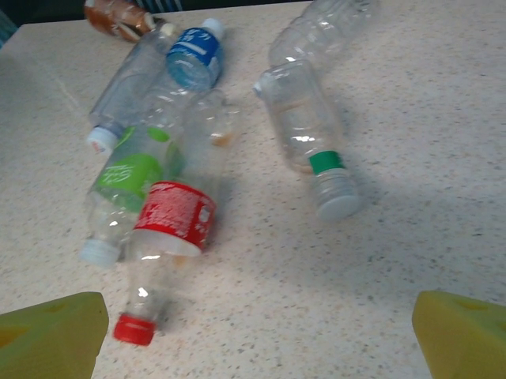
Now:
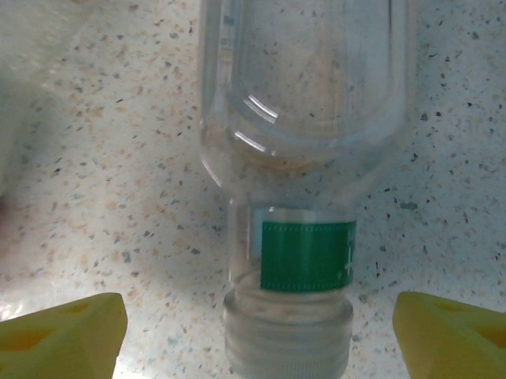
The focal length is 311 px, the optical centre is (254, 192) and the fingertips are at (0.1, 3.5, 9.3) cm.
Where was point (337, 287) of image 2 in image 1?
[340, 167]
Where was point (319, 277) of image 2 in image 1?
[331, 164]
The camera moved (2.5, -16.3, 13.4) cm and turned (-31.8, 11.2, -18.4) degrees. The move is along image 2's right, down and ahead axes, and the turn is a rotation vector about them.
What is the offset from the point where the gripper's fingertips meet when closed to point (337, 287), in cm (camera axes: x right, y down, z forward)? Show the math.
In image 1: (340, 167)
Lens distortion: small
Corrected for the turn = (340, 167) rotated by (31.8, -11.2, 18.4) degrees = (322, -2)
Parallax in y = -2 - 287 = -289 px
Pixels from centre = -2 - 192 = -194 px
Depth = (focal length * move down - pixels from centre * move ahead) / parallax = (311 * (-16.3) - (-194) * 13.4) / (-289) = (-5069.3 - (-2599.6)) / (-289) = -2469.7 / (-289) = 8.5 cm
Right of the camera = (x - centre x) * depth / focal length = (337 - 254) * 8.5 / 311 = 2.3 cm
Down from the camera = (y - centre y) * depth / focal length = (287 - 192) * 8.5 / 311 = 2.6 cm
From the fingertips = (right, down, depth) - fingertips = (2.3, 2.6, 8.5) - (0.1, 3.5, 9.3) = (2.2, -0.9, -0.8) cm
Between the fingers? maybe
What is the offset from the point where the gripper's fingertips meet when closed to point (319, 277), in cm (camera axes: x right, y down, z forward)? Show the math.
In image 1: (331, 164)
Lens distortion: small
Corrected for the turn = (331, 164) rotated by (31.8, -11.2, 18.4) degrees = (315, -10)
Parallax in y = -10 - 277 = -287 px
Pixels from centre = -10 - 192 = -202 px
Depth = (focal length * move down - pixels from centre * move ahead) / parallax = (311 * (-16.3) - (-202) * 13.4) / (-287) = (-5069.3 - (-2706.8)) / (-287) = -2362.5 / (-287) = 8.2 cm
Right of the camera = (x - centre x) * depth / focal length = (319 - 254) * 8.2 / 311 = 1.7 cm
Down from the camera = (y - centre y) * depth / focal length = (277 - 192) * 8.2 / 311 = 2.2 cm
From the fingertips = (right, down, depth) - fingertips = (1.7, 2.2, 8.2) - (0.1, 3.5, 9.3) = (1.6, -1.3, -1.1) cm
Between the fingers? maybe
